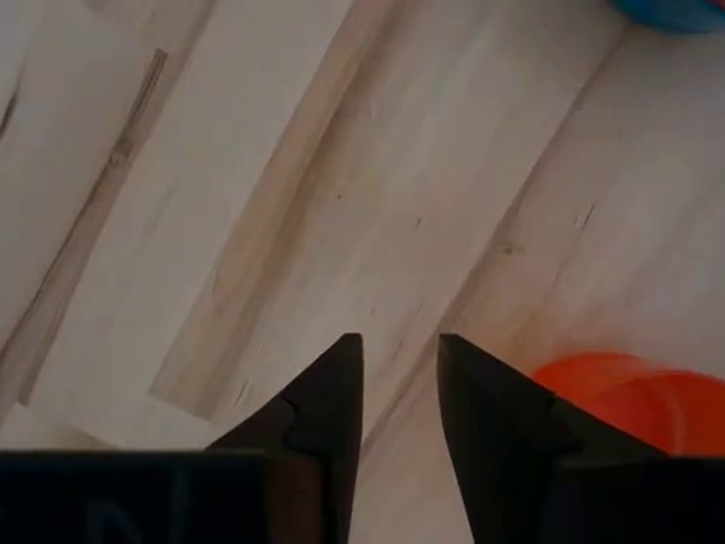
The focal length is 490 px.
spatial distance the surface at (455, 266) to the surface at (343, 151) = 0.06 metres
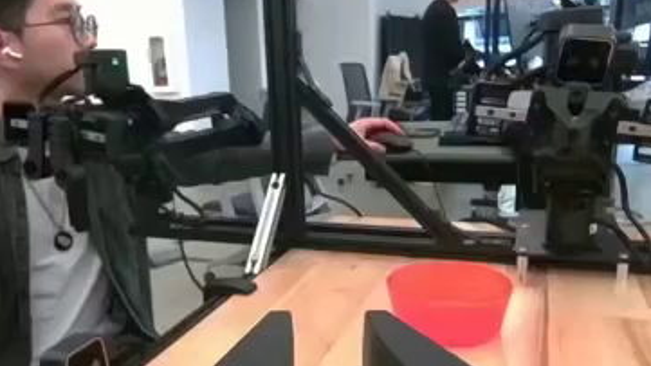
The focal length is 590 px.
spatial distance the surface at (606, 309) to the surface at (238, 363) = 0.59 metres
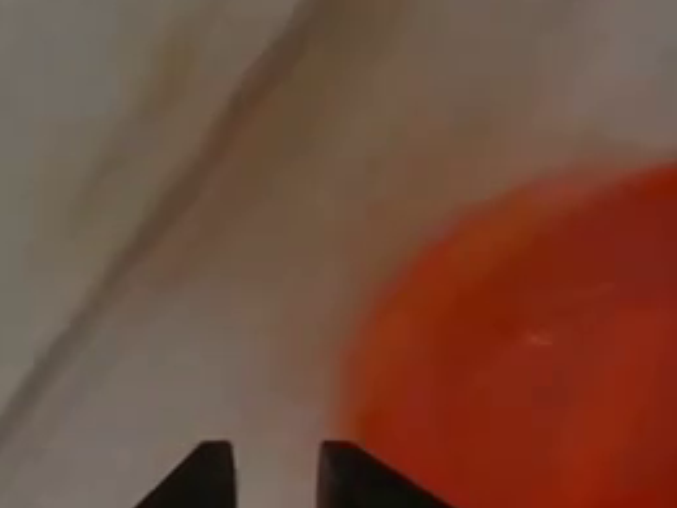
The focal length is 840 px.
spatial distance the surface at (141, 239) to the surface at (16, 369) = 0.03 metres
